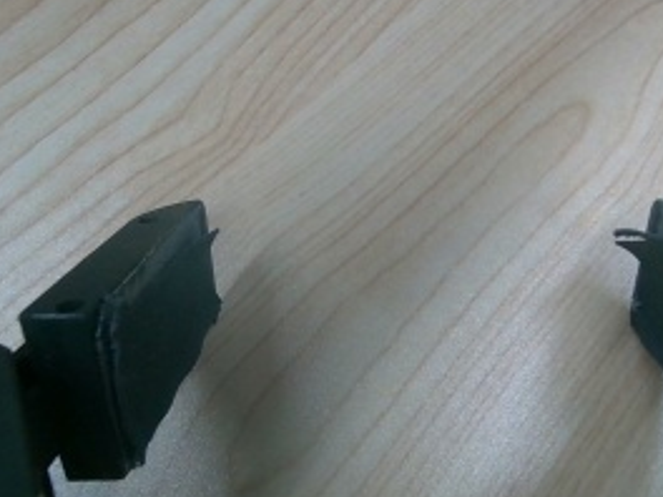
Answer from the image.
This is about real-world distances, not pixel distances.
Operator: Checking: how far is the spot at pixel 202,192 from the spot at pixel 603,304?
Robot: 3.3 inches
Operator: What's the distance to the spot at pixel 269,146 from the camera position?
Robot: 4.7 inches
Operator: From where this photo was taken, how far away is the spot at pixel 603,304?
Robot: 3.9 inches
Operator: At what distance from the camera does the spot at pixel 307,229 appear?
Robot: 4.3 inches
